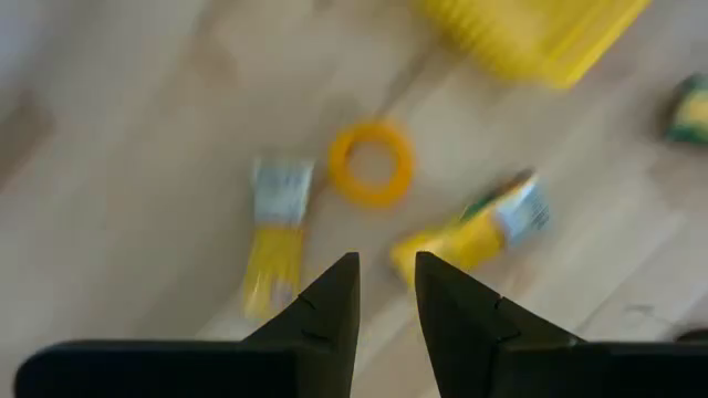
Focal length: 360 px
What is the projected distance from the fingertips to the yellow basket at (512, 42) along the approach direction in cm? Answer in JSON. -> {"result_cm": 8.9}
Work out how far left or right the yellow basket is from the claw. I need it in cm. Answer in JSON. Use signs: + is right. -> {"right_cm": 6.4}
